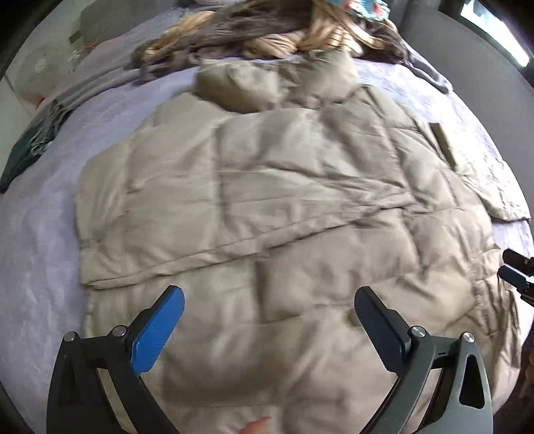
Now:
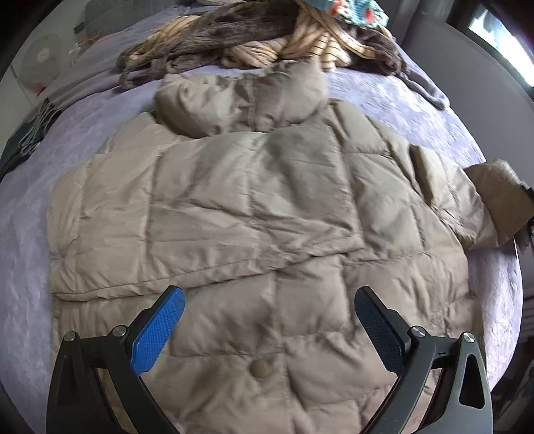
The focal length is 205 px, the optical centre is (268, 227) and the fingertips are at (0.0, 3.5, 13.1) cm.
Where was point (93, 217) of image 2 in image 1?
[146, 188]
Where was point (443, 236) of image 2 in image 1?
[469, 196]
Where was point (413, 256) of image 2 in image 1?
[451, 209]
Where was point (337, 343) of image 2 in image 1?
[415, 282]
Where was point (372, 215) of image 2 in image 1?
[415, 176]
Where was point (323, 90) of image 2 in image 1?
[355, 75]
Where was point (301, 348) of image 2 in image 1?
[388, 290]
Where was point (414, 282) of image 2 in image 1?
[457, 229]
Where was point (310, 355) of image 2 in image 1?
[395, 296]
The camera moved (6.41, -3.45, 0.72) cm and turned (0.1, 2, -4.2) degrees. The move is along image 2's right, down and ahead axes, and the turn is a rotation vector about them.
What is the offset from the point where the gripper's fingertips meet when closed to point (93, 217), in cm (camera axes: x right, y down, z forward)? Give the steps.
In image 1: (146, 188)
Lens distortion: too large to triangulate
Depth ≈ 15.4 cm
Right of the camera ≈ -18.1 cm
Down from the camera ≈ -1.0 cm
From the fingertips = (right, down, depth) − fingertips = (-18.1, -1.0, 15.4) − (0.0, 3.5, 13.1) = (-18.1, -4.5, 2.3) cm
Between the fingers? no
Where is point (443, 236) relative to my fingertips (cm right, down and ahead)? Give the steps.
In image 1: (469, 196)
Lens distortion: too large to triangulate
Depth ≈ 18.3 cm
Right of the camera ≈ 21.5 cm
Down from the camera ≈ 1.2 cm
From the fingertips = (right, down, depth) − fingertips = (21.5, 1.2, 18.3) − (0.0, 3.5, 13.1) = (21.5, -2.3, 5.2) cm
Between the fingers? no
